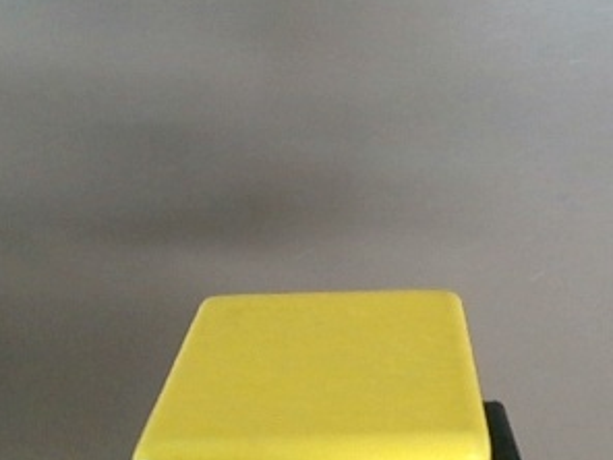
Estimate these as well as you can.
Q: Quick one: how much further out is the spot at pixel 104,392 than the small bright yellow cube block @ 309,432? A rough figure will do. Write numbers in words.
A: thirty-two centimetres
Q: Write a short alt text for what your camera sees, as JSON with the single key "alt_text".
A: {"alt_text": "Close-up of a yellow block in front of a plain grey surface"}
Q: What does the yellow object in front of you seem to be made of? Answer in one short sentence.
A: It seems to be made of painted wood or plastic.
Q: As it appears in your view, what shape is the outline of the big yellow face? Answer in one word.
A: Trapezoid
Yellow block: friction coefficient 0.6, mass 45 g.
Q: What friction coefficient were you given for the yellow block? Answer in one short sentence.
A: The yellow block's friction coefficient is 0.6.
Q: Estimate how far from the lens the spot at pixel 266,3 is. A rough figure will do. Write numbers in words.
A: thirty-six centimetres
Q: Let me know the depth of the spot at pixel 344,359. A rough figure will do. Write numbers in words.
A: fourteen centimetres
